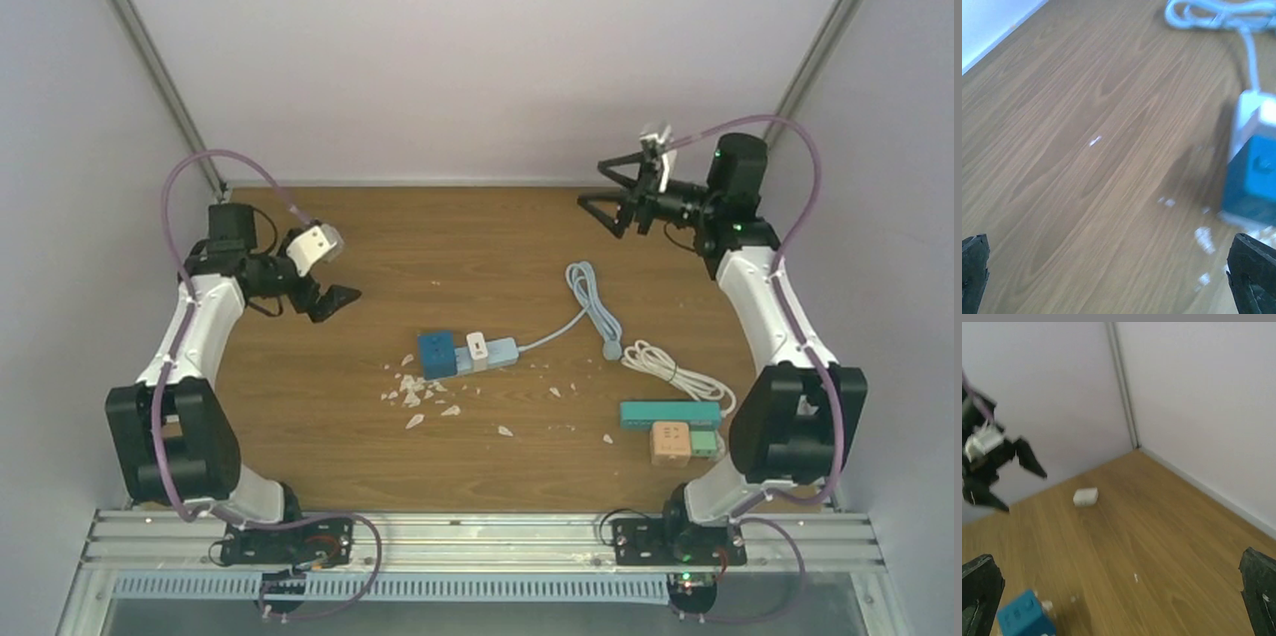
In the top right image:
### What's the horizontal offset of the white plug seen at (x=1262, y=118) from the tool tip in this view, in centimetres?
right 15 cm

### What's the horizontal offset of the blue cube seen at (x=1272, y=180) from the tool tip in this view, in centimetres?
right 14 cm

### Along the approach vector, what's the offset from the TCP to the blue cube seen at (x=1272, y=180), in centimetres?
11 cm

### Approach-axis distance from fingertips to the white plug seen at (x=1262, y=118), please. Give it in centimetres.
17 cm

